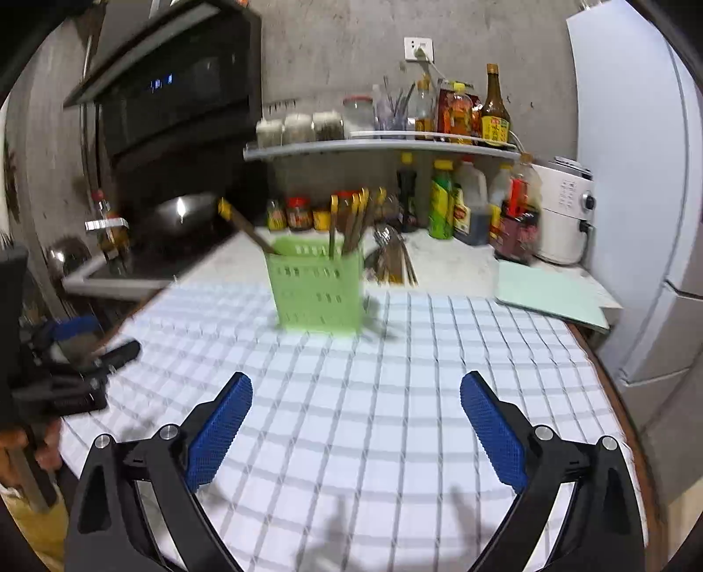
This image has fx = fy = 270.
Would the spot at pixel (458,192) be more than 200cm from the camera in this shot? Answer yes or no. No
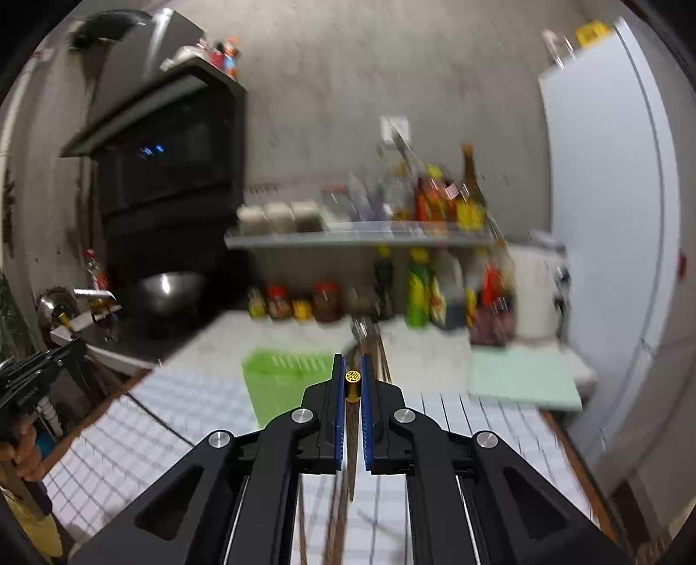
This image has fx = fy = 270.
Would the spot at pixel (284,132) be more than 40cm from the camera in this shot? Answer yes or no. Yes
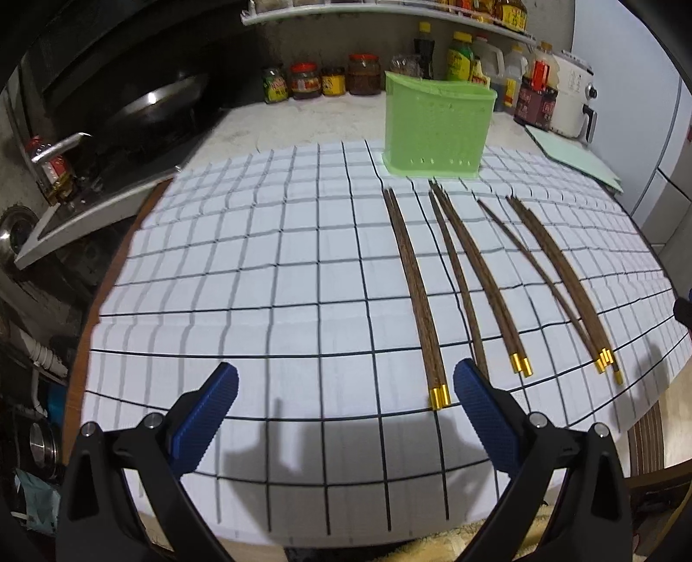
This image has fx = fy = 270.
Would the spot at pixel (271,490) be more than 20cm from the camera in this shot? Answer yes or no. No
